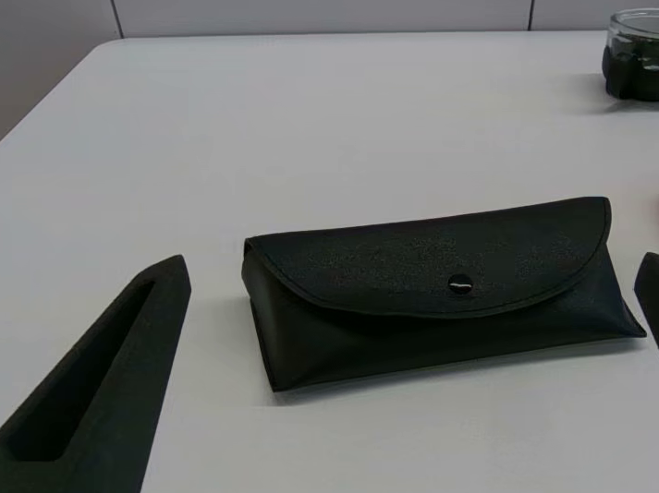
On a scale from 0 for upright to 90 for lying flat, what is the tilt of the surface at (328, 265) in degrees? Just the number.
78

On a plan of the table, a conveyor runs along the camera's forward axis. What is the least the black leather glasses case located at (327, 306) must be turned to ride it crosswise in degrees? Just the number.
6

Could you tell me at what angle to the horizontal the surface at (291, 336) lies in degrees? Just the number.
45

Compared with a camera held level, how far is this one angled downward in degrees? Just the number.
37

